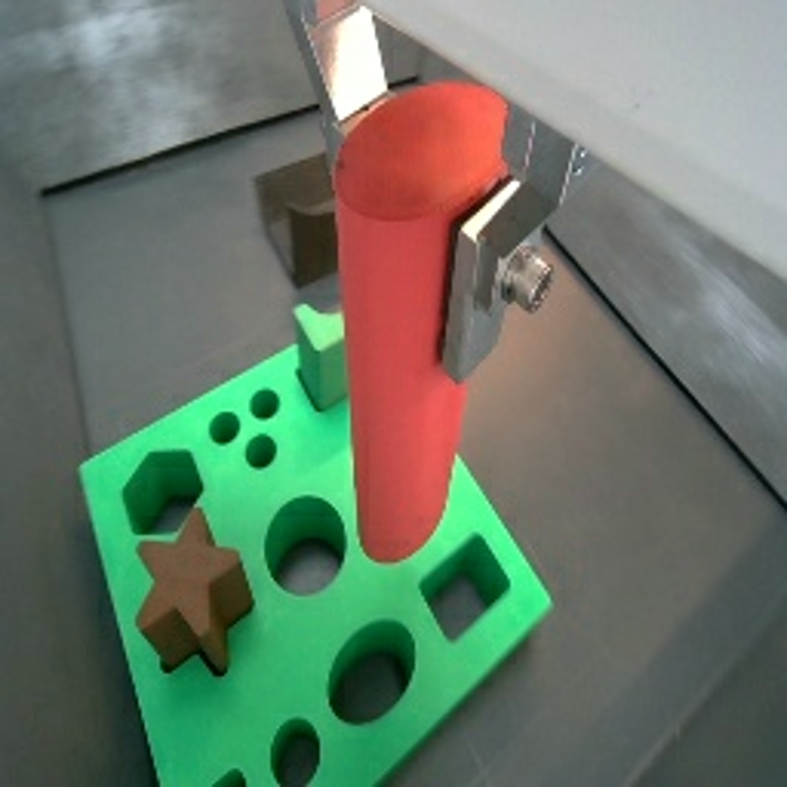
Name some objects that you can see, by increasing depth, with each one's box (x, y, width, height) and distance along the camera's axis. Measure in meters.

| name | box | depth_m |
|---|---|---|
| brown star block | [135, 507, 117, 166] | 0.244 |
| green block | [295, 304, 52, 108] | 0.327 |
| green block | [80, 347, 470, 440] | 0.334 |
| brown block | [255, 154, 83, 132] | 0.532 |

